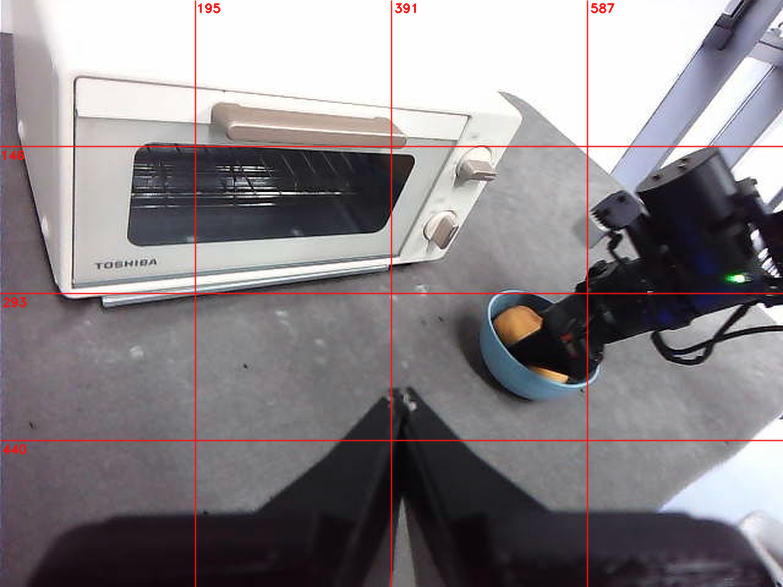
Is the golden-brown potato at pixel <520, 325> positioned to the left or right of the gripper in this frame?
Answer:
right
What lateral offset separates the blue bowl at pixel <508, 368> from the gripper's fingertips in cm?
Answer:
right 9.7 cm
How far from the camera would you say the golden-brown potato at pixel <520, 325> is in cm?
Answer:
approximately 53.3 cm
